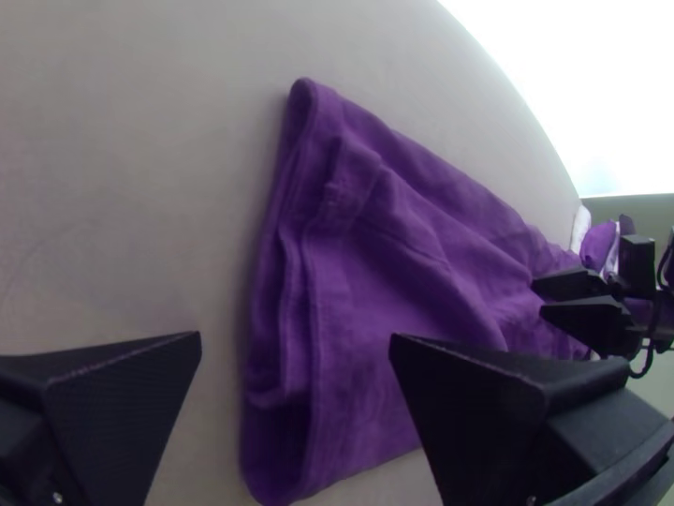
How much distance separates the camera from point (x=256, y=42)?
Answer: Looks like 5.0 inches.
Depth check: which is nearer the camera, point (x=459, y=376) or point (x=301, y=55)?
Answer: Point (x=459, y=376) is nearer the lens.
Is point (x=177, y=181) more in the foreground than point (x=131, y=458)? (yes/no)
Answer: no
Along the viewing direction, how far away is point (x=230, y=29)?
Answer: Looks like 4.7 inches.
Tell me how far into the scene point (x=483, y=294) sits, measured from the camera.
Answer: 8.5 inches or so.
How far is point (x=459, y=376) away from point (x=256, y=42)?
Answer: Estimated: 6.1 inches.
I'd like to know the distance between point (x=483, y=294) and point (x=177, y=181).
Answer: 8.1 inches or so.
